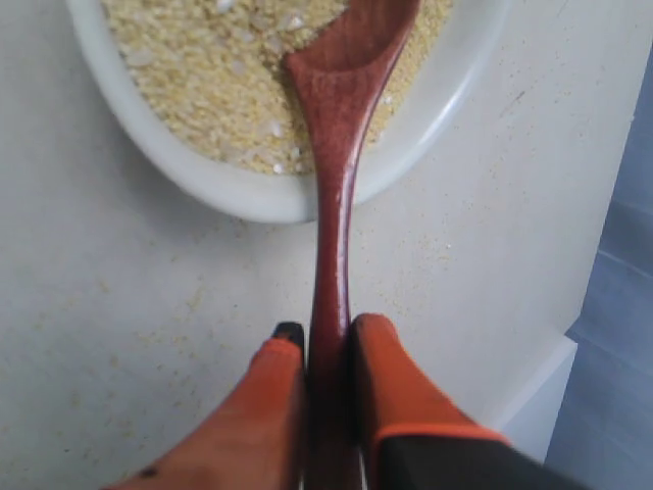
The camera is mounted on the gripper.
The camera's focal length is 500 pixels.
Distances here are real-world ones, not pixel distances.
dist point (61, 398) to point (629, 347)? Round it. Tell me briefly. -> 0.84 metres
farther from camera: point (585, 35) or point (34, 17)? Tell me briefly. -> It's point (585, 35).
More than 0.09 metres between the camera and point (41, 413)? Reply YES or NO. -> YES
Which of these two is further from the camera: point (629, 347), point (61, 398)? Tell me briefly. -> That's point (629, 347).
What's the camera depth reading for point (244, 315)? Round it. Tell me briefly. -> Roughly 0.22 metres.
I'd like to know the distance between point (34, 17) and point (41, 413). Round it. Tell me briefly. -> It's about 0.13 metres.
